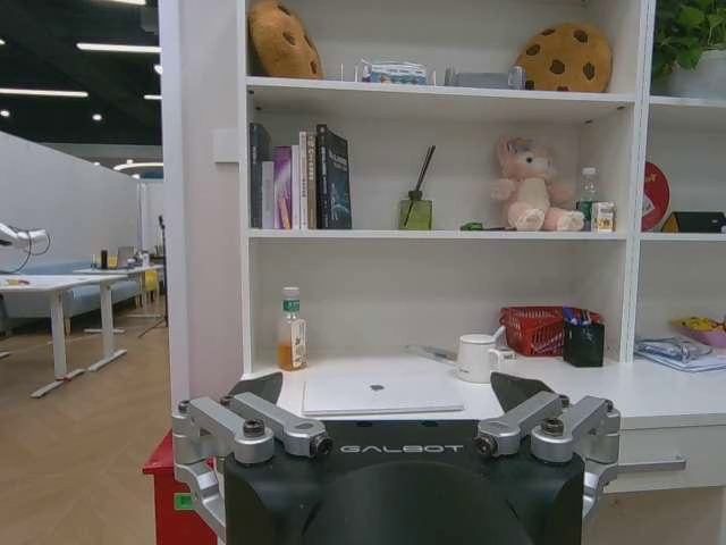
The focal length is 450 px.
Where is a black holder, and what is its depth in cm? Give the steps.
Pixel: (583, 351)
Opposite edges: (583, 367), (584, 325)
Size in the image = sqrt((584 - 583)^2 + (367 - 325)^2) = 42 px
True size ≈ 10.9 cm
Depth = focal length * true size / size in the image = 450 * 10.9 / 42 = 116.8 cm
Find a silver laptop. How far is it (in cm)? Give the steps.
Pixel: (366, 394)
Opposite edges: (304, 395), (458, 395)
Size in the image = 458 - 304 = 154 px
True size ≈ 31.1 cm
Depth = focal length * true size / size in the image = 450 * 31.1 / 154 = 90.9 cm
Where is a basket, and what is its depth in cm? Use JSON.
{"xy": [535, 328], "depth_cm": 121.4}
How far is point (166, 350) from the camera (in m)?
3.780
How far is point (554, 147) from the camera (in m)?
1.351
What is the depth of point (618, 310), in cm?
119.1
